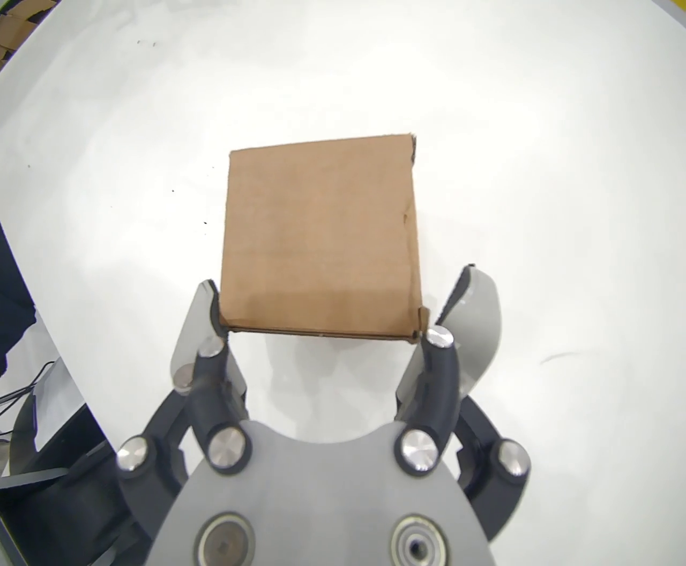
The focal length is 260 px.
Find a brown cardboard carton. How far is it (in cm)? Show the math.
Location: (322, 250)
Edge pixels: (223, 251), (417, 237)
Size in pixels = √((417 − 223)² + (251 − 237)²) = 195 px
True size ≈ 8.1 cm
Depth = focal length × true size / size in pixels = 260 × 8.1 / 195 = 10.8 cm
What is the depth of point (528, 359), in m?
0.160
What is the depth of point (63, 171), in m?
0.233
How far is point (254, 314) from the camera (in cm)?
10.3
